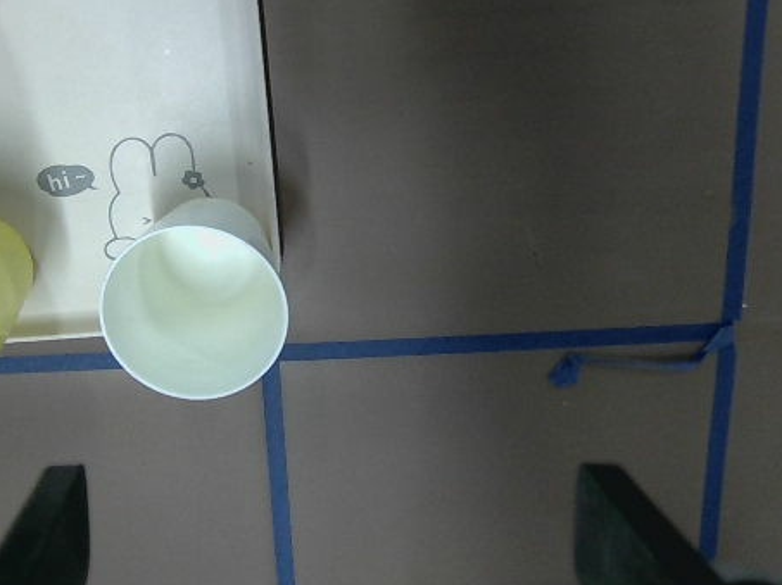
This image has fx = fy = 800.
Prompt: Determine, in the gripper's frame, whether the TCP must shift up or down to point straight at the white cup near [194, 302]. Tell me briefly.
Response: The gripper should go down.

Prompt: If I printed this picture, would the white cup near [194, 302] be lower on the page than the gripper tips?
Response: No.

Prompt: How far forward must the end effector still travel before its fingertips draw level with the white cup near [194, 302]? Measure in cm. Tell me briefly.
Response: 24.5 cm in the pointing direction.

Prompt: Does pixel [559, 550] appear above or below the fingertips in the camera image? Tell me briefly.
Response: In the camera image, pixel [559, 550] is below the fingertips.

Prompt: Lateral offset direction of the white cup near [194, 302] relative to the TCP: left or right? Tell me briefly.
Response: Hmm, left.

